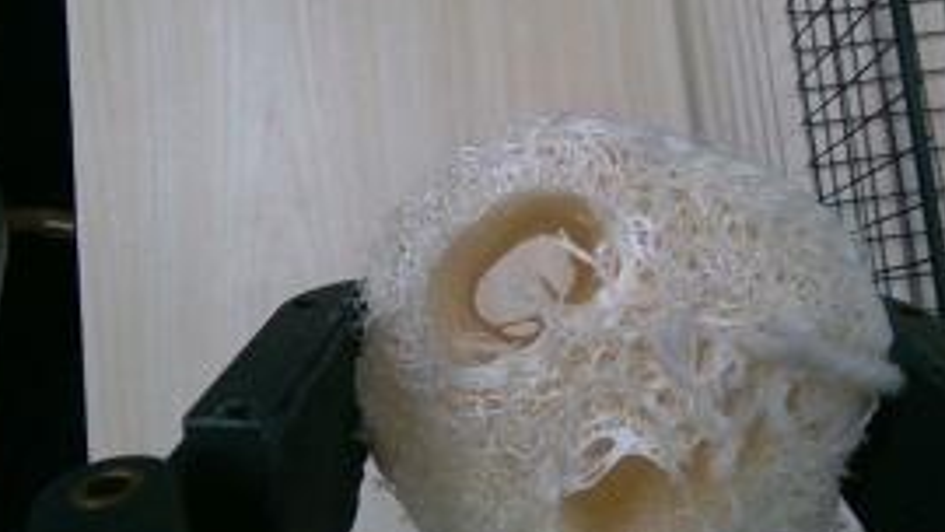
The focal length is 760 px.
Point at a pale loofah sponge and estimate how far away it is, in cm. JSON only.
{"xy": [628, 372], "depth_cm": 7.9}
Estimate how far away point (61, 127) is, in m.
0.36
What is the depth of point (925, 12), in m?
0.25
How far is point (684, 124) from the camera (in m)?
0.25
